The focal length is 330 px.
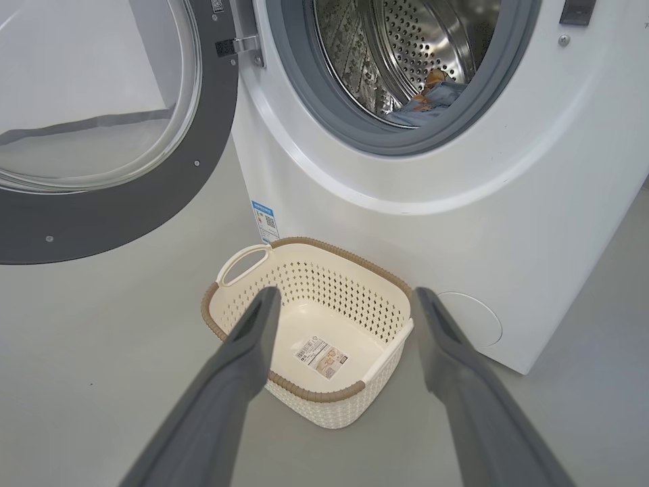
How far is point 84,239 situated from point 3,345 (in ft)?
1.29

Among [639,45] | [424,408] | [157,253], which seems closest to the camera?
[639,45]

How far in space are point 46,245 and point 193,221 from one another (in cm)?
48.9

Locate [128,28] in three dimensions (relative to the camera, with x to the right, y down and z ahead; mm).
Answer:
(-213, -233, 356)

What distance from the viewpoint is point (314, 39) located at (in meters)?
0.46

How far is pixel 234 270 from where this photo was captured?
533mm

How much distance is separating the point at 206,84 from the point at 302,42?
0.457ft

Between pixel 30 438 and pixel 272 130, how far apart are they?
1.898 feet

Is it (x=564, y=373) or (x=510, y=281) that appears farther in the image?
(x=564, y=373)

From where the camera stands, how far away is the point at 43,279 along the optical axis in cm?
75.4

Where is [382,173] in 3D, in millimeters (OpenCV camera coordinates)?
(77, -93, 440)

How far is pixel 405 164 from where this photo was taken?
410 millimetres

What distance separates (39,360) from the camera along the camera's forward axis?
0.58 meters

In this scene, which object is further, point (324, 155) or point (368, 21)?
point (368, 21)

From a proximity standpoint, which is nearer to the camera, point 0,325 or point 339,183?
point 339,183

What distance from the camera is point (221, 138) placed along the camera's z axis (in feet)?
1.59

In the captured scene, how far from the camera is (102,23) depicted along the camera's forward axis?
340 millimetres

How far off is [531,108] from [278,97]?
13.22 inches

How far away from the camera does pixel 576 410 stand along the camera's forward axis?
426 millimetres

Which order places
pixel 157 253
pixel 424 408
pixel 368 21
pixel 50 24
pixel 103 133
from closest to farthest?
pixel 50 24, pixel 103 133, pixel 424 408, pixel 368 21, pixel 157 253

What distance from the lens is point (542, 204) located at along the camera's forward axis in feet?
1.02

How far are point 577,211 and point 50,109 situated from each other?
52.9 cm

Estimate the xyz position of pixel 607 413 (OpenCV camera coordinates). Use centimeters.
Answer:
(37.5, 22.6, 41.9)
